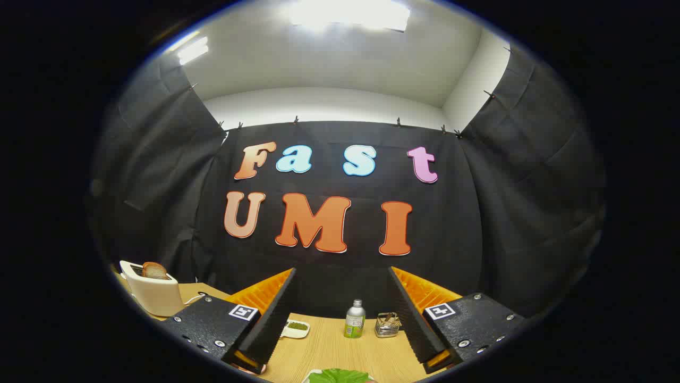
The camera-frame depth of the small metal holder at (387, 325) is 414 millimetres.
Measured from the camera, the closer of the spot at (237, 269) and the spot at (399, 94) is the spot at (237, 269).
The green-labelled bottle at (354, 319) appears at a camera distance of 419 millimetres.
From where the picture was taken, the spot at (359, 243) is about 823 millimetres away.
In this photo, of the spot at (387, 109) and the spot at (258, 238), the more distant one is the spot at (387, 109).
